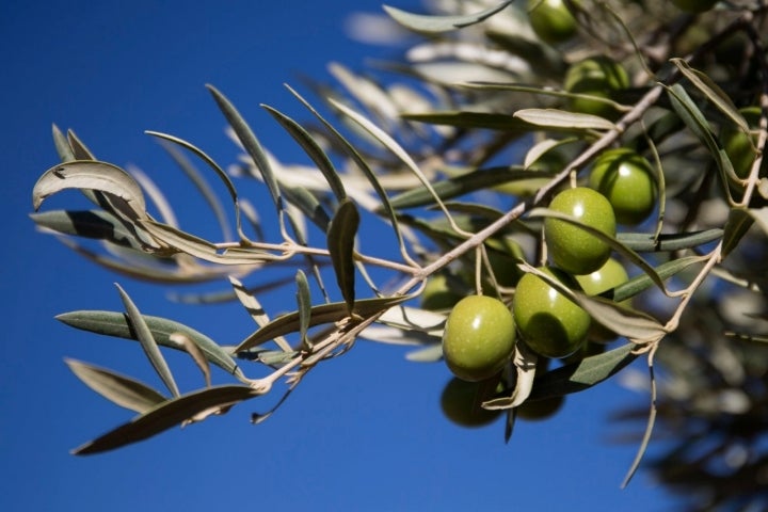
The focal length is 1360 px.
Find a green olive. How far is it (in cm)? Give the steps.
Location: (549, 315)
Edges: (528, 273), (569, 354)
Size in pixels = √((569 - 528)² + (354 - 273)²) = 91 px
True size ≈ 2.3 cm
Distance from the camera = focal length × true size / size in pixels = 1360 × 2.3 / 91 = 34.4 cm
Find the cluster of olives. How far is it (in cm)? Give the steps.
Location: (568, 266)
Edges: (444, 409), (649, 163)
Size in pixels = √((649 - 444)² + (409 - 163)²) = 320 px
True size ≈ 8.3 cm
Distance from the camera = focal length × true size / size in pixels = 1360 × 8.3 / 320 = 35.3 cm
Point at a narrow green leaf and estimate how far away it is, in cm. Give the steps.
Location: (156, 328)
Edges: (58, 315), (239, 368)
Size in pixels = √((239 - 58)² + (368 - 315)²) = 189 px
True size ≈ 4.7 cm
Distance from the camera = focal length × true size / size in pixels = 1360 × 4.7 / 189 = 33.8 cm
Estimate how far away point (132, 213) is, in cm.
36.1
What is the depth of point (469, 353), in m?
0.342
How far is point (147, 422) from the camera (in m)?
0.301
